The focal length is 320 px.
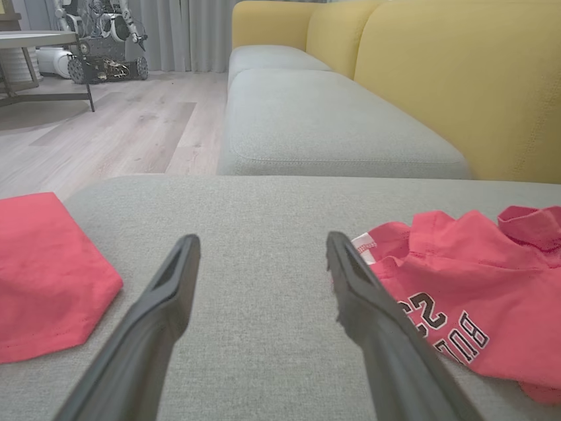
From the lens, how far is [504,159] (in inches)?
28.22

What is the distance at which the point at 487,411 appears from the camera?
0.712ft

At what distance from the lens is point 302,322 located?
0.863 feet

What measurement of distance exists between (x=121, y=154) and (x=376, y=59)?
47.11 inches

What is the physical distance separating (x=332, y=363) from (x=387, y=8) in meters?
1.491

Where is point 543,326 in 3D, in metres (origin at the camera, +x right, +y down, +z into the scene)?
(0.172, 0.076, 0.213)

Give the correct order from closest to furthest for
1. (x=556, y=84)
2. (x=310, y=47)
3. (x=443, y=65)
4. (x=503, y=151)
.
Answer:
(x=556, y=84) → (x=503, y=151) → (x=443, y=65) → (x=310, y=47)

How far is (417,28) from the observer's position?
1.065 m

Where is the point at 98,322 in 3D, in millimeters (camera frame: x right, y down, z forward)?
(-149, 92, 252)

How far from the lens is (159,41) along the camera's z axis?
3.334 meters

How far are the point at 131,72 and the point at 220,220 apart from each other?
3.171 meters

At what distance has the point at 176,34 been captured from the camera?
3329 millimetres

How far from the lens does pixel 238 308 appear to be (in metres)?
0.270

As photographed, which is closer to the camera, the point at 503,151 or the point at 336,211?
the point at 336,211

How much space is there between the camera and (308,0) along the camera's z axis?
332.9 cm

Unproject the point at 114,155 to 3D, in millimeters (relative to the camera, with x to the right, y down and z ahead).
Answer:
(-773, -256, 1458)

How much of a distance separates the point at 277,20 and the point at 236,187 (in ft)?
8.579

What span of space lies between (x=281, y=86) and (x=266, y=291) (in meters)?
0.986

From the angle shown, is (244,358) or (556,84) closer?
(244,358)

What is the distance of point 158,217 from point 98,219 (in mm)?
76

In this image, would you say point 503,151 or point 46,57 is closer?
point 503,151

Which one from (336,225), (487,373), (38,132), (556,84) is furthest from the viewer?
(38,132)

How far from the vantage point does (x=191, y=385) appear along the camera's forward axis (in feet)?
0.710
